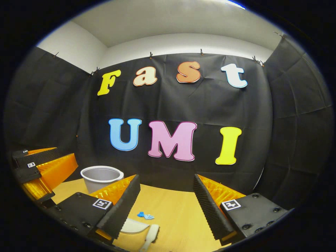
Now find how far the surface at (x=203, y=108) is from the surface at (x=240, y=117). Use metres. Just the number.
0.362

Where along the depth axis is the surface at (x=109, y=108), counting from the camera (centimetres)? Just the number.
142.0

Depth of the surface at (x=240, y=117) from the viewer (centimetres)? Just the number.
85.9

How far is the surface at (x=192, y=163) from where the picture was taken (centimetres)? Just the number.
99.0

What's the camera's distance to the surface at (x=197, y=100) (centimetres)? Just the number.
100.4

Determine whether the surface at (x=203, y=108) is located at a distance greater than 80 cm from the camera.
yep

